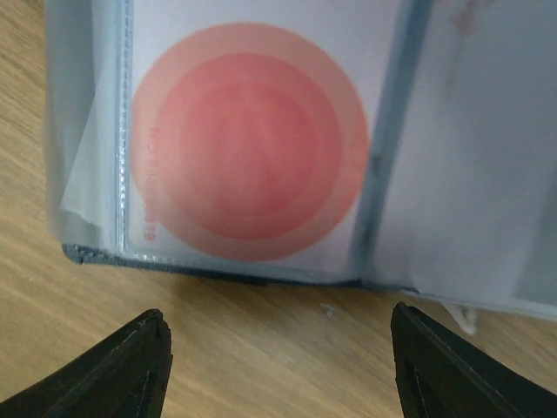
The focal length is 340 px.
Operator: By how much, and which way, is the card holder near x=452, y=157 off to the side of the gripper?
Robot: Right 3.9 cm
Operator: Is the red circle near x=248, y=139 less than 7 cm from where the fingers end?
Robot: Yes
